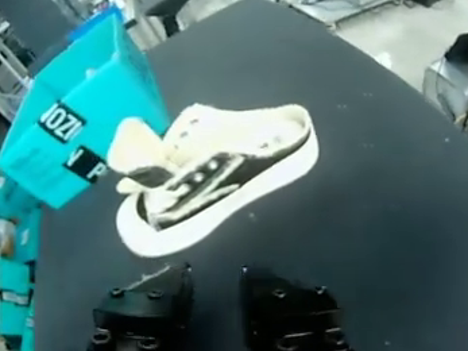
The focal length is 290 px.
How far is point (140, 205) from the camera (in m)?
0.324
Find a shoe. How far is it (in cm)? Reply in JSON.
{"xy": [217, 159], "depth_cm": 25.9}
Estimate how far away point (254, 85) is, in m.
0.453
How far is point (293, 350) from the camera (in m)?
0.065
